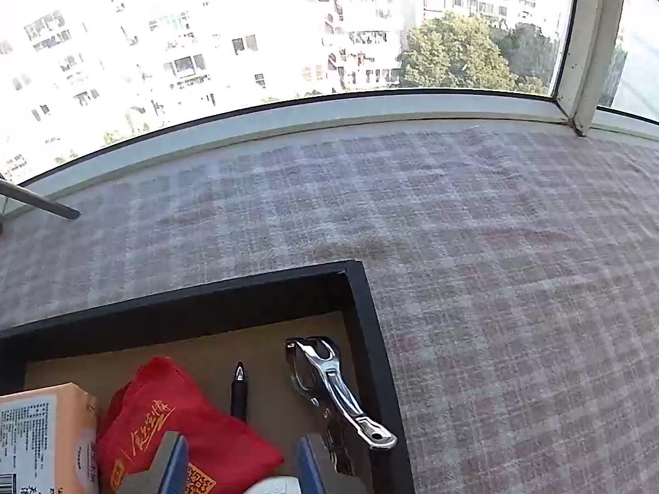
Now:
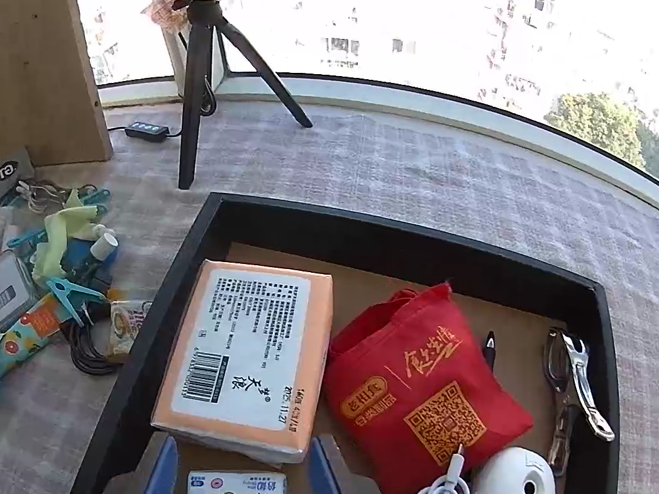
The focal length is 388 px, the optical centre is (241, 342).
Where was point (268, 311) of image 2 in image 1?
[32, 430]
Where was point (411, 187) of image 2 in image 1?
[162, 241]
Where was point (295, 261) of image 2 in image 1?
[72, 364]
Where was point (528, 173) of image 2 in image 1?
[291, 161]
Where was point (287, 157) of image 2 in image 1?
[59, 259]
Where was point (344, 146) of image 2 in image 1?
[102, 226]
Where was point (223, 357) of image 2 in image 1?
[13, 475]
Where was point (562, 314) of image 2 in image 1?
[329, 305]
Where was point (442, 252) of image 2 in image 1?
[166, 312]
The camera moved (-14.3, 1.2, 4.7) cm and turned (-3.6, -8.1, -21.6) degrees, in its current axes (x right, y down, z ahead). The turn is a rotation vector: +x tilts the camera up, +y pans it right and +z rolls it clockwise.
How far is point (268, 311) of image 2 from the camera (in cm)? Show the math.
Same point in image 1: (32, 430)
Lens distortion: too large to triangulate
Depth by eye ≈ 22.4 cm
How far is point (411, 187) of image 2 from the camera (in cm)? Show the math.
Same point in image 1: (162, 241)
Lens distortion: too large to triangulate
Depth by eye ≈ 32.5 cm
